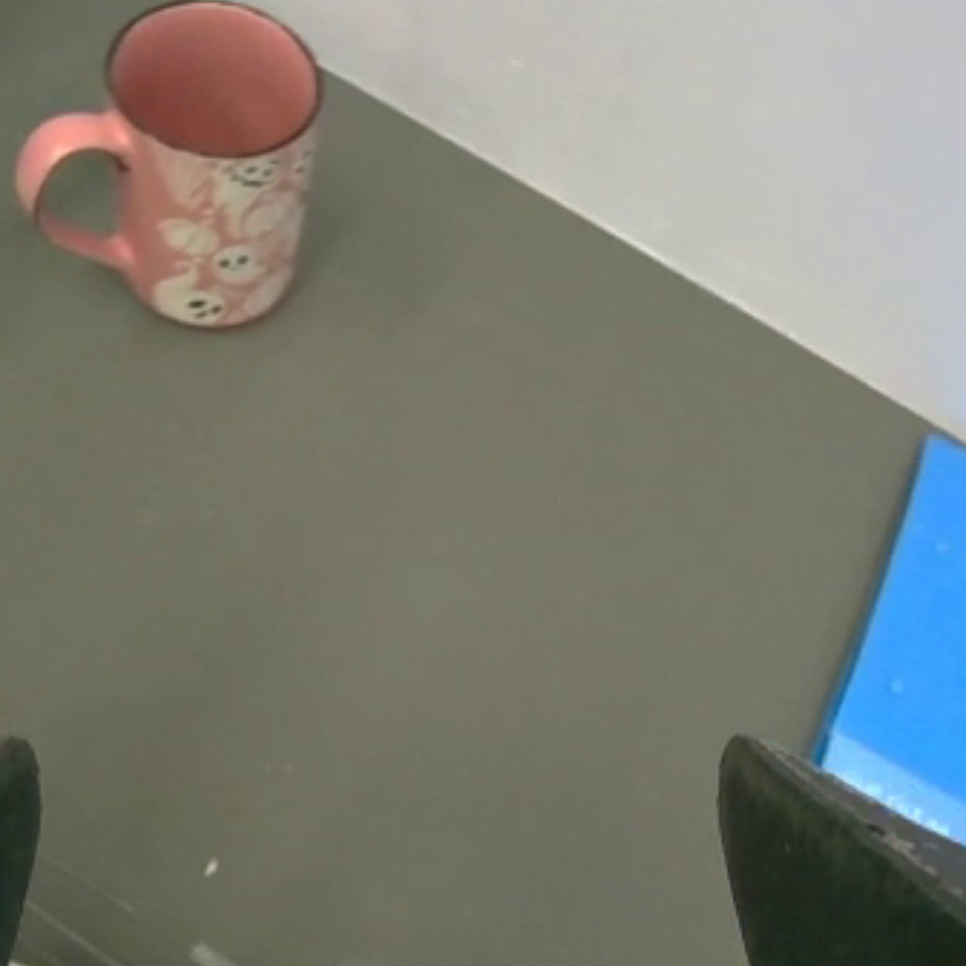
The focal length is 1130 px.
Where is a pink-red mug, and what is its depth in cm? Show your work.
Location: (214, 84)
Edge pixels: (119, 271), (283, 28)
Apparent span = sqrt((283 - 119)^2 + (271 - 28)^2) = 293 px
Real span ≈ 12.7 cm
Distance from the camera = focal length * real span / apparent span = 1130 * 12.7 / 293 = 49.0 cm
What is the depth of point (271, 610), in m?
0.50
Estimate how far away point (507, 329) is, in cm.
58.1
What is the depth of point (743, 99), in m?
0.52
